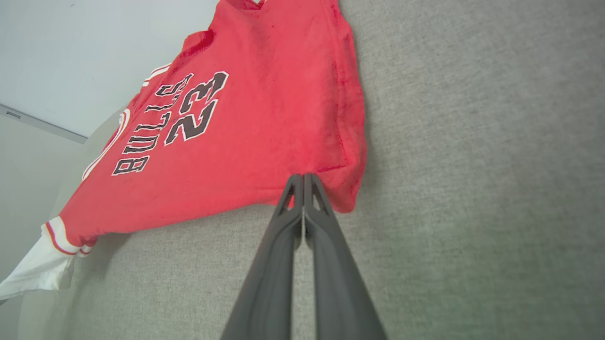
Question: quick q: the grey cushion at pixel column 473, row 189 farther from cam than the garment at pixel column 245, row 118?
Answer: no

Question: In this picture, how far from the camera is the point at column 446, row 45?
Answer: Looks like 13.8 centimeters.

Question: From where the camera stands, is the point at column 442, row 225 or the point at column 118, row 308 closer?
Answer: That would be the point at column 442, row 225.

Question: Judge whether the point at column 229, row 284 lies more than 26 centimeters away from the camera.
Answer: no

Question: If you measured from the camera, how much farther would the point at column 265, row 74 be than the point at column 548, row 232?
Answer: Around 12.0 centimeters deeper.

